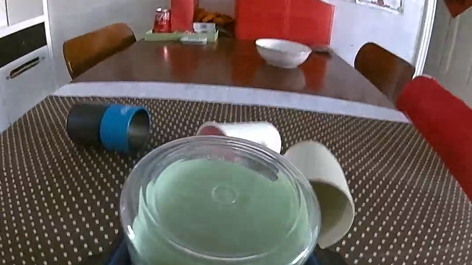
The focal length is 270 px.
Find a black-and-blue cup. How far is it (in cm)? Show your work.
Pixel: (114, 126)
Edge pixels: (106, 148), (110, 104)
Size in pixels = √((110 - 106)² + (148 - 104)²) = 44 px
Physical size ≈ 6.0 cm
Depth = focal length × physical size / size in pixels = 270 × 6.0 / 44 = 36.8 cm
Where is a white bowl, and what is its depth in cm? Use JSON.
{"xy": [278, 53], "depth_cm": 73.2}
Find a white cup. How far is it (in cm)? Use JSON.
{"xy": [310, 158], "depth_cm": 25.0}
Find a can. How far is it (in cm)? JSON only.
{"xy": [163, 25], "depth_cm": 110.3}
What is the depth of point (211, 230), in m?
0.082
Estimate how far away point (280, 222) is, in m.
0.084
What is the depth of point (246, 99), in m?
0.538
